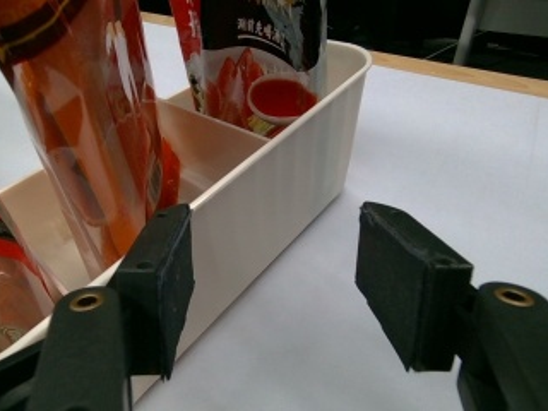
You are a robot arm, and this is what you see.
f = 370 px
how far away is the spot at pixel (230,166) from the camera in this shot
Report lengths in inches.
9.5 inches

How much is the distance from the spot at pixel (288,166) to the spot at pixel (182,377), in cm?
11.4 centimeters

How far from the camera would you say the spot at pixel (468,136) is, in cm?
30.6 centimeters

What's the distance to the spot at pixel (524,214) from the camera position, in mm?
244 millimeters

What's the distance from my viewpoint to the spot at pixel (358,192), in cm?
26.5 centimeters

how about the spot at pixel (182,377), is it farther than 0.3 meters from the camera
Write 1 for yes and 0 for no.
0

